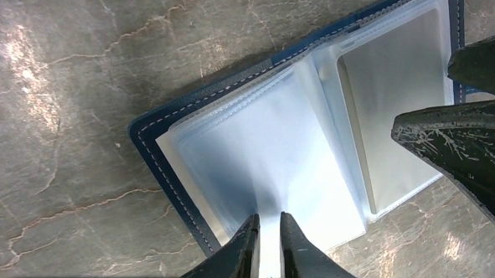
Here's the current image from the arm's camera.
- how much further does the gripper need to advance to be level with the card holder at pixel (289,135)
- 0.9 inches
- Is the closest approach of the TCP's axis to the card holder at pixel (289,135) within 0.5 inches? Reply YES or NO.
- NO
